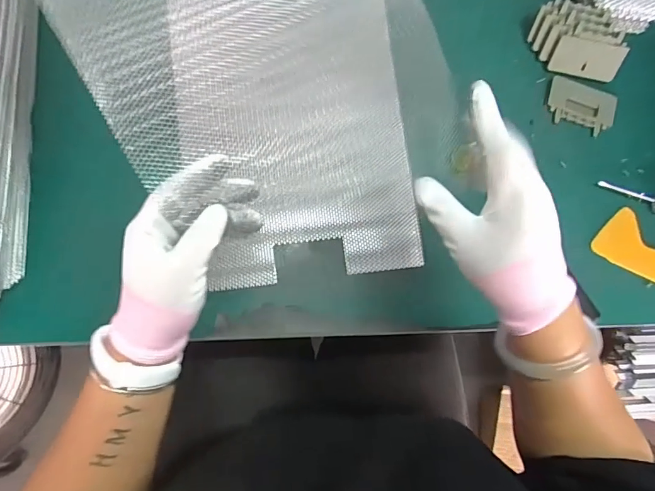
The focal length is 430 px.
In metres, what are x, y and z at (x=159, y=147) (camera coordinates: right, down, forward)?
(-0.113, -0.066, 0.290)

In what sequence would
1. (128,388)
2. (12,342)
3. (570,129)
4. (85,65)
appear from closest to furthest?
(85,65)
(128,388)
(12,342)
(570,129)

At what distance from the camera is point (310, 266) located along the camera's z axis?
0.461 m

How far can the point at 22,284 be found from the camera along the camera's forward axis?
42.4 cm

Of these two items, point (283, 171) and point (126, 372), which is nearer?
point (126, 372)

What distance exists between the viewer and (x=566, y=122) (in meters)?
0.520

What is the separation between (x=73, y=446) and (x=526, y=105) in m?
0.577

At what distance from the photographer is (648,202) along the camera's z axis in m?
0.517

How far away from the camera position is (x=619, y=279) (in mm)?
531

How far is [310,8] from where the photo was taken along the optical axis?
0.446 meters

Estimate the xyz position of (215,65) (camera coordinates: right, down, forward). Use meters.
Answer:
(-0.078, -0.126, 0.299)

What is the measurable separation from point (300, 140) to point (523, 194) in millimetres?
264

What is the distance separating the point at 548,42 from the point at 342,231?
33.9 centimetres

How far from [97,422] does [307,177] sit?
303 mm

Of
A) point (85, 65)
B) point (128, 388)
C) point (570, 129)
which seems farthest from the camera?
point (570, 129)

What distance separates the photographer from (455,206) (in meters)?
0.321

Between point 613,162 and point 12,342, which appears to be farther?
point 613,162

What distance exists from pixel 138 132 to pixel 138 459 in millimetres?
249

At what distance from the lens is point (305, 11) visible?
0.447m

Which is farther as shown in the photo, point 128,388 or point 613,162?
point 613,162

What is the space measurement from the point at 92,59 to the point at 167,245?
13.2 cm

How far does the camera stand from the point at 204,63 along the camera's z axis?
29.8 cm

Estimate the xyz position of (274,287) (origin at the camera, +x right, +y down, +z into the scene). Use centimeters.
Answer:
(-5.7, 4.5, 45.6)
